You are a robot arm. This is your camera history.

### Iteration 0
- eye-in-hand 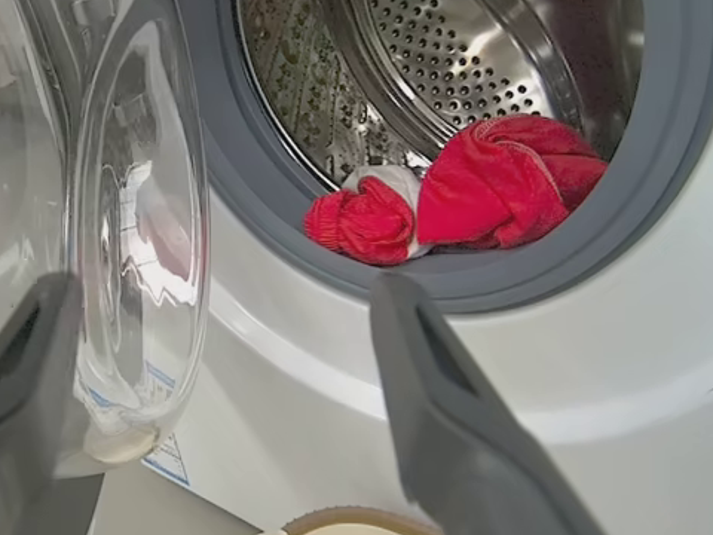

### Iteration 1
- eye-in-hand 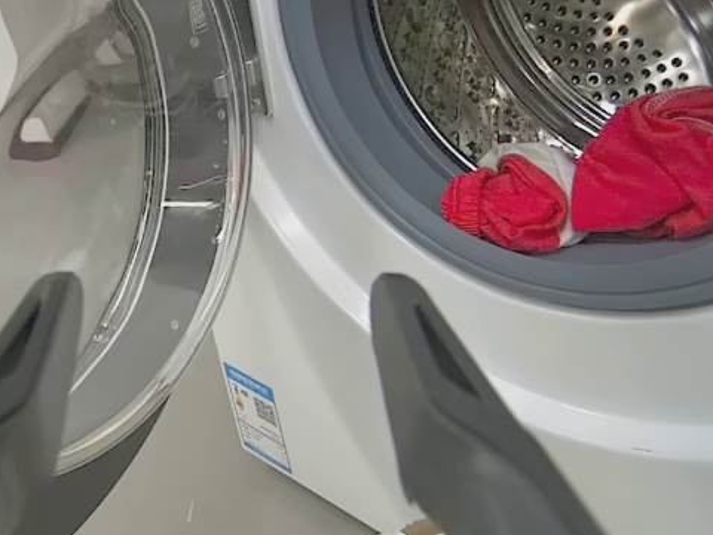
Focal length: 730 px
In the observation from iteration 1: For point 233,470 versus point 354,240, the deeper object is point 233,470.
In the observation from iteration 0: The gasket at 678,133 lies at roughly 0.34 metres from the camera.
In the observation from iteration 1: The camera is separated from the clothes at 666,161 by 0.43 metres.
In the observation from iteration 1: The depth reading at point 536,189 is 0.47 metres.
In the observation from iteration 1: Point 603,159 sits 0.46 metres from the camera.
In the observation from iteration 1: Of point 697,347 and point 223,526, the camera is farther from point 223,526.
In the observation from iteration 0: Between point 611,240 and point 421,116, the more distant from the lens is point 421,116.
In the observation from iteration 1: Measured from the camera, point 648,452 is 0.43 metres away.
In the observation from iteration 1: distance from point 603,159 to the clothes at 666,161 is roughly 0.04 metres
